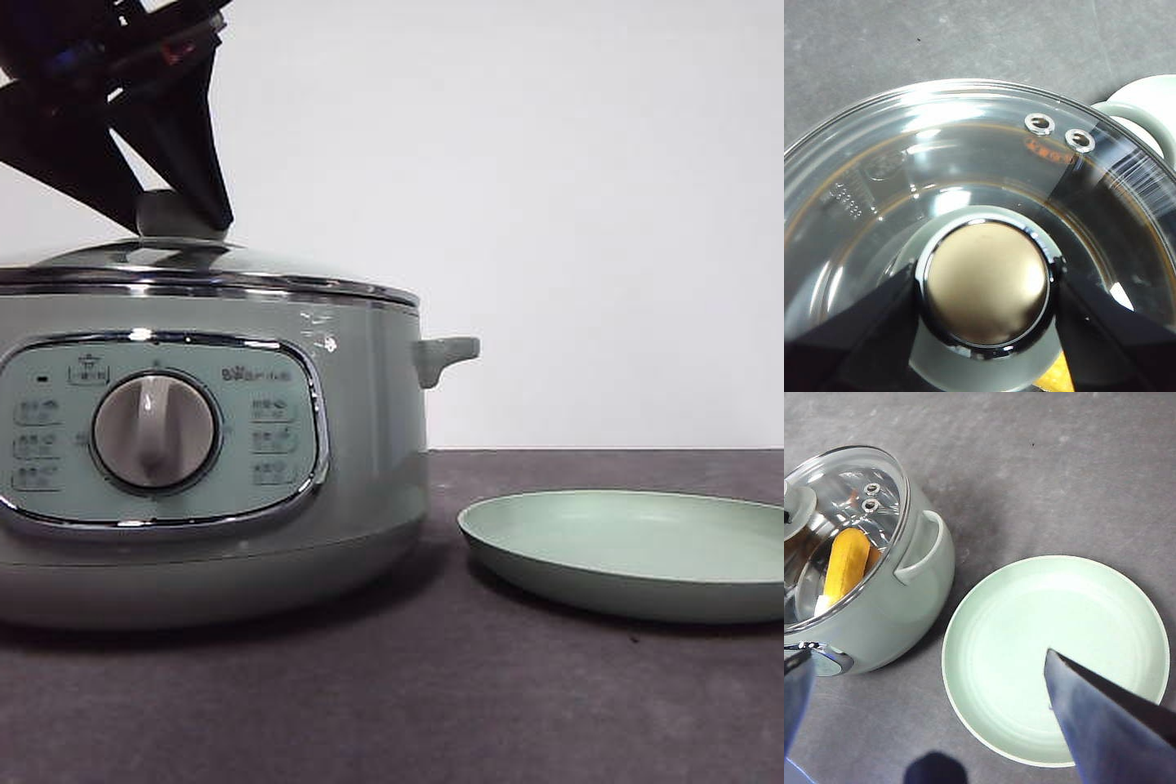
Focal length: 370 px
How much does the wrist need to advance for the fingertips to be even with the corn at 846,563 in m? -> About 0.285 m.
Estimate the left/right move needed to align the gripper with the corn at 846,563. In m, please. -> Left 0.095 m.
